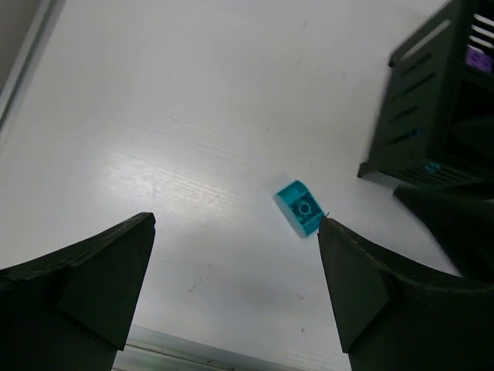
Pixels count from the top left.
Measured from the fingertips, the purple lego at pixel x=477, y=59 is 0.37 meters away.
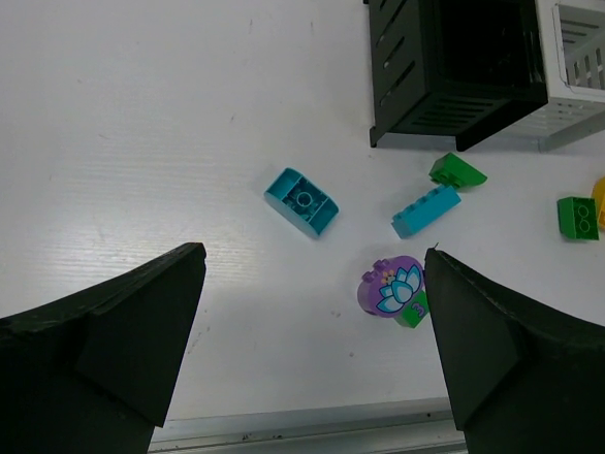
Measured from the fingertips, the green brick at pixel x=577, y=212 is 0.40 meters away.
